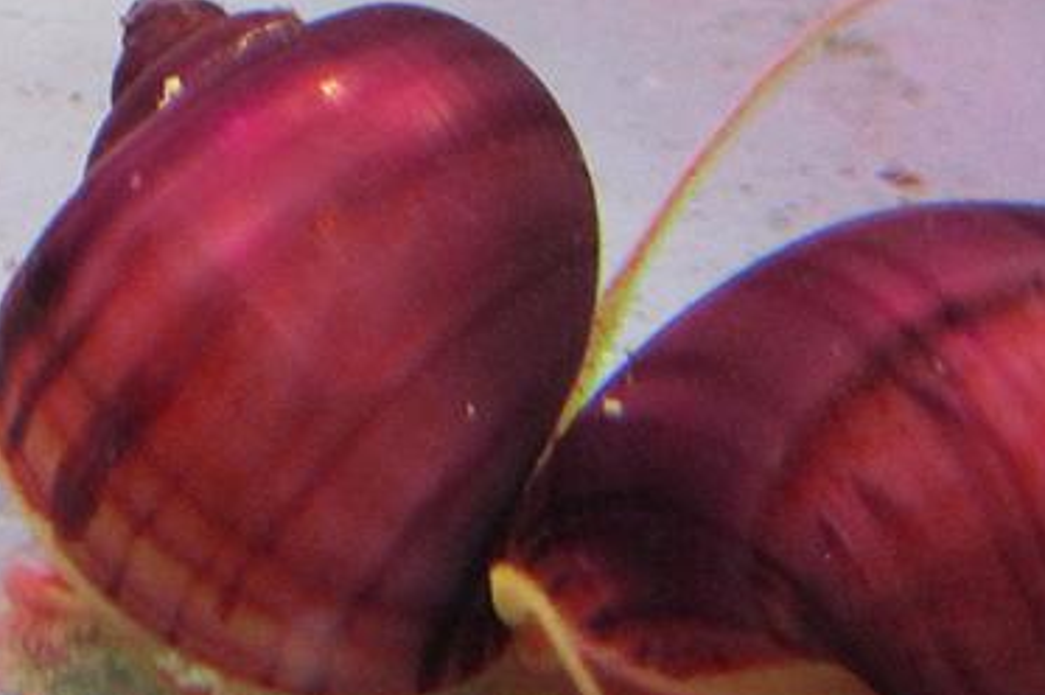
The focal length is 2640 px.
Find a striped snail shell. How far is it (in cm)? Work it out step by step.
Position in the image: (298, 343)
Edge pixels: (236, 685), (365, 12)
Apparent size = √((365 − 236)² + (685 − 12)²) = 685 px
Physical size ≈ 3.5 cm
Distance = focal length × physical size / apparent size = 2640 × 3.5 / 685 = 13.5 cm
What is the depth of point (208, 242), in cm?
13.4
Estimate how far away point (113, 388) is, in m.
0.135
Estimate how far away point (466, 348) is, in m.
0.134
